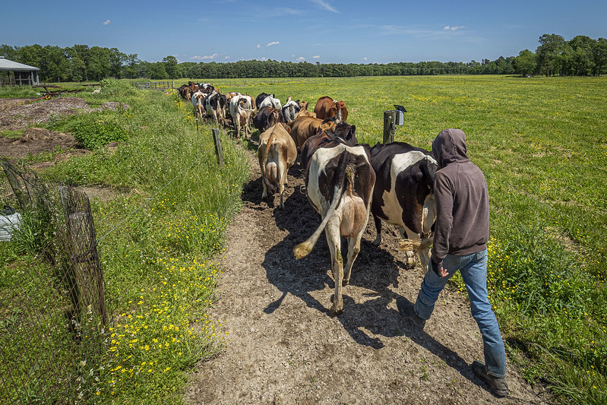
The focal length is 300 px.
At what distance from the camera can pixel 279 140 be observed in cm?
709

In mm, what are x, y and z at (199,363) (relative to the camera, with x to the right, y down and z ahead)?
(-1166, 1804, 3359)

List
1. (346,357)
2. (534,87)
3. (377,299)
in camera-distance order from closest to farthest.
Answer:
(346,357) < (377,299) < (534,87)

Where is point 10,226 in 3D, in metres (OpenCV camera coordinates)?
(-4.93, 0.40, 5.05)

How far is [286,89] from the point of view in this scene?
1861 inches

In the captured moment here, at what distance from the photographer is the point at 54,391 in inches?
103

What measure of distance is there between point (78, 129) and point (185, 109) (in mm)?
10518

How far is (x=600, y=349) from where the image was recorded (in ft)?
10.6

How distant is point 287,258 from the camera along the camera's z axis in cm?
550

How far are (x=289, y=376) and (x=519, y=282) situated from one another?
11.8 feet

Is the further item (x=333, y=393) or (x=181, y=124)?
(x=181, y=124)

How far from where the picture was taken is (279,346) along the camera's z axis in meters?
3.66

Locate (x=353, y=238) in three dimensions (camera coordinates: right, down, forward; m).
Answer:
(0.74, 0.54, 4.41)

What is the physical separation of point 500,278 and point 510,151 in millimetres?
9751

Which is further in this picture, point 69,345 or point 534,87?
point 534,87

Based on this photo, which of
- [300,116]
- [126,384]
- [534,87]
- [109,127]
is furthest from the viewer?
[534,87]

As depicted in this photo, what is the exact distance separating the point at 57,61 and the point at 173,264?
10505 centimetres

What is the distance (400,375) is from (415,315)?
800mm

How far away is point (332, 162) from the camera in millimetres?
4488

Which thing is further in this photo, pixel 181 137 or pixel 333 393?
pixel 181 137

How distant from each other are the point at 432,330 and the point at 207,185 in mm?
5534

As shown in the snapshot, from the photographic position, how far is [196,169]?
7.92m

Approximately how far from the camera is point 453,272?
10.8 feet
